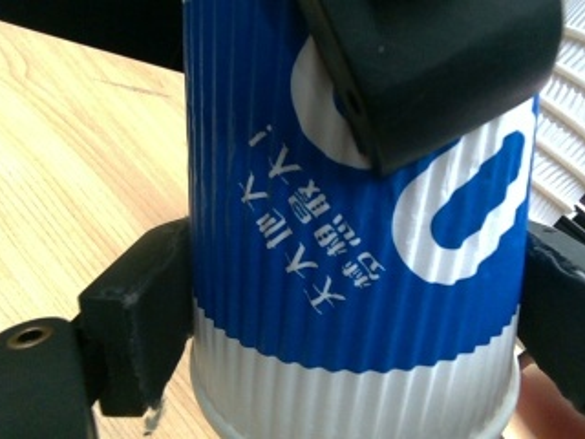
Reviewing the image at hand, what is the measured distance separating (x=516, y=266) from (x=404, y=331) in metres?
0.024

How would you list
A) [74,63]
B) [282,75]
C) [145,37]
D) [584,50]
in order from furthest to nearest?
[145,37]
[74,63]
[584,50]
[282,75]

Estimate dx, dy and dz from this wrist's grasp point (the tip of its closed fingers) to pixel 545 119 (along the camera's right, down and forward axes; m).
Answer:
(0.105, -0.056, 0.070)

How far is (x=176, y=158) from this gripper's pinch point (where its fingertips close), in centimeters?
26.9

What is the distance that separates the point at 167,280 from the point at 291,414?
32 millimetres

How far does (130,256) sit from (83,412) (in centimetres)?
3.3

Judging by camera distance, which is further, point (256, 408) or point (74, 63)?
point (74, 63)

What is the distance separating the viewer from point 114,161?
290mm

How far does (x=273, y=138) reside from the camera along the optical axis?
2.18 inches

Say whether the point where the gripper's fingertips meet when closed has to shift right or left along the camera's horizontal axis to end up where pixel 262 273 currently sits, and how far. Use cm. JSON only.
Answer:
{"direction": "left", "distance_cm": 2.0}

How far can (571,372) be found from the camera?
7.0 centimetres

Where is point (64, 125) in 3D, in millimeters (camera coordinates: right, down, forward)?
(-161, -67, 290)

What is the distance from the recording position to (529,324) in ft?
0.265

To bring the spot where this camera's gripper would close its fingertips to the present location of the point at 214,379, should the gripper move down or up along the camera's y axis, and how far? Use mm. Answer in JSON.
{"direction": "down", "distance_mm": 22}

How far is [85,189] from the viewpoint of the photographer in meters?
0.249

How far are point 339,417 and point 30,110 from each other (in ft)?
0.998

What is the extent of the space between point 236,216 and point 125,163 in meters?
0.262

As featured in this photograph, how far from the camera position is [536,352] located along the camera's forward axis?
7.9 centimetres

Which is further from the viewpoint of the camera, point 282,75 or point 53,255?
point 53,255

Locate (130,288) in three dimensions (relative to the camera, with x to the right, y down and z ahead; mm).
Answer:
(-26, 11, 66)

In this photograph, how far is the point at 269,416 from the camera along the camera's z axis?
0.223 feet

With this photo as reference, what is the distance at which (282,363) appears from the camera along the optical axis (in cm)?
6.5

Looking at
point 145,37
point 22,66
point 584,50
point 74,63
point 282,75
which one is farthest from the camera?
point 145,37

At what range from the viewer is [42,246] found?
199mm

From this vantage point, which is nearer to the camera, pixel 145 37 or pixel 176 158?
pixel 176 158

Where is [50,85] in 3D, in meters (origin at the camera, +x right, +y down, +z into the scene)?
(-0.189, -0.106, 0.320)

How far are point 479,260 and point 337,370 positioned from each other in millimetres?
28
